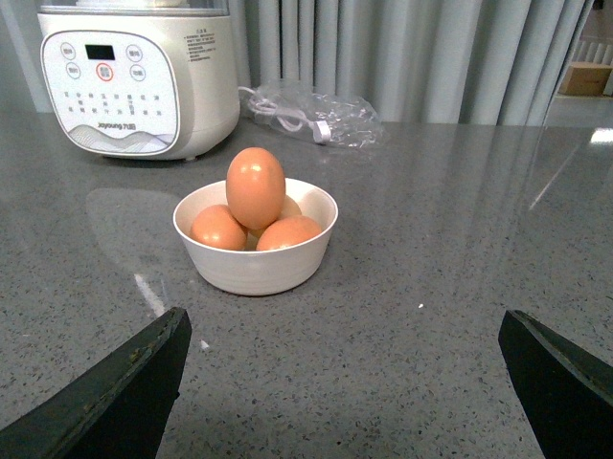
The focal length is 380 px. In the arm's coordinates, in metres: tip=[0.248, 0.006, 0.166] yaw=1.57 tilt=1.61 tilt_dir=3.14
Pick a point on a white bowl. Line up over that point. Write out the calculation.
White bowl: at (257, 269)
Where the gripper would land: below the picture
Error right in the picture ≈ -0.042 m
Error up in the picture ≈ 0.126 m
Picture right, in the arm's axes = (cos(yaw), sin(yaw)) = (cos(1.57), sin(1.57)) = (0.001, 1.000)
Picture up, in the arm's axes = (-sin(yaw), cos(yaw)) = (-1.000, 0.001)
Move = error right · picture right + error up · picture up = -0.042 · (0.001, 1.000) + 0.126 · (-1.000, 0.001) = (-0.126, -0.042) m
New position = tip + move = (0.248, 0.006) + (-0.126, -0.042) = (0.122, -0.036) m
Distance to move = √((-0.126)² + (-0.042)²) = 0.133 m
Lined up before moving (within 0.02 m)? 0.133 ≥ 0.02, so no
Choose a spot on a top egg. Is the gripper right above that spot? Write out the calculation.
Top egg: at (256, 186)
Where the gripper would land: below the picture
Error right in the picture ≈ -0.044 m
Error up in the picture ≈ 0.166 m
Picture right, in the arm's axes = (cos(yaw), sin(yaw)) = (cos(1.57), sin(1.57)) = (0.001, 1.000)
Picture up, in the arm's axes = (-sin(yaw), cos(yaw)) = (-1.000, 0.001)
Move = error right · picture right + error up · picture up = -0.044 · (0.001, 1.000) + 0.166 · (-1.000, 0.001) = (-0.166, -0.044) m
New position = tip + move = (0.248, 0.006) + (-0.166, -0.044) = (0.082, -0.038) m
Distance to move = √((-0.166)² + (-0.044)²) = 0.172 m
Lined up (within 0.02 m)? 0.172 ≥ 0.02, so no
